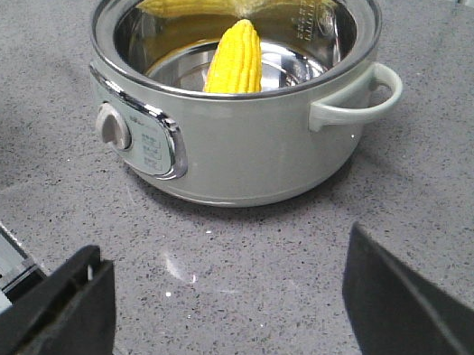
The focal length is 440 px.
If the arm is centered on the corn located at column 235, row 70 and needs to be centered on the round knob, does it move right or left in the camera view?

left

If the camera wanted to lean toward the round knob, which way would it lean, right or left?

left

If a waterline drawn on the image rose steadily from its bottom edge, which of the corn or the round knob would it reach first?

the round knob

